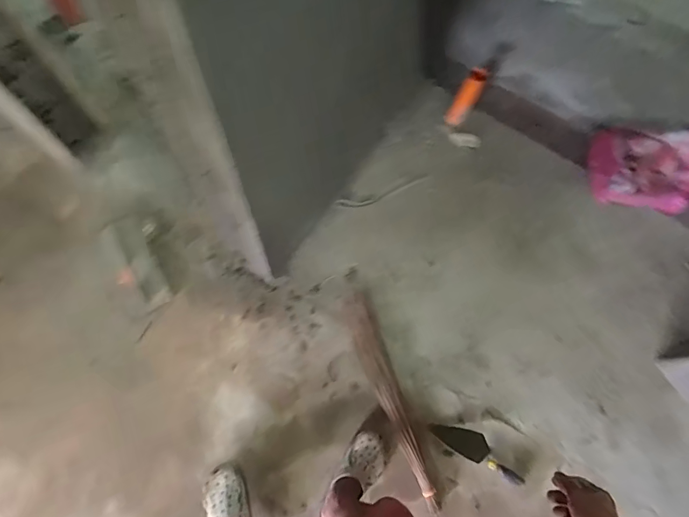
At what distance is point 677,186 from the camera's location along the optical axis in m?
1.520

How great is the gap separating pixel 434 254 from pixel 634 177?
0.750 meters

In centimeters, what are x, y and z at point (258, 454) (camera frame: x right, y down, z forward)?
(-26.9, 61.4, 126.4)

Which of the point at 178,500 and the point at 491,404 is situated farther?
the point at 491,404

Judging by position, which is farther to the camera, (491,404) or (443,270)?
(443,270)

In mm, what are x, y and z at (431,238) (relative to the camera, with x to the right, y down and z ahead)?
(343, -78, 1595)

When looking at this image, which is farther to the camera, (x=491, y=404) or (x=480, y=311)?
(x=480, y=311)

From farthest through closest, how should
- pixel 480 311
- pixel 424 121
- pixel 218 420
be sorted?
1. pixel 480 311
2. pixel 424 121
3. pixel 218 420

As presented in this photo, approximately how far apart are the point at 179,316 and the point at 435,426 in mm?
905

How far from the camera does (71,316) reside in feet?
4.448

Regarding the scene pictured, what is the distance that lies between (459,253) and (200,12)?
1198mm

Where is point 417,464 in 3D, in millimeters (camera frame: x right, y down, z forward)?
(224, 634, 1243)

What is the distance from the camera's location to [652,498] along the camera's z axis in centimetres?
133.4

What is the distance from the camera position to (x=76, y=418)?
1.249 metres

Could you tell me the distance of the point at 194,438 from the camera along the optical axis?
1.256m

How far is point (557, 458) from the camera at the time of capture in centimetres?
131.4

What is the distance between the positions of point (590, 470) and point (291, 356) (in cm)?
104.4

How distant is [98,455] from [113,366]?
0.260m

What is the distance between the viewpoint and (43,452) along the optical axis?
1.218 metres

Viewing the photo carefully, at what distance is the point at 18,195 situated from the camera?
1.386 meters

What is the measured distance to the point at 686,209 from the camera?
1550mm

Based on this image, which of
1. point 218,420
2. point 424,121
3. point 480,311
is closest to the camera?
point 218,420

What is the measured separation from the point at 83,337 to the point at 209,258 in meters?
0.484
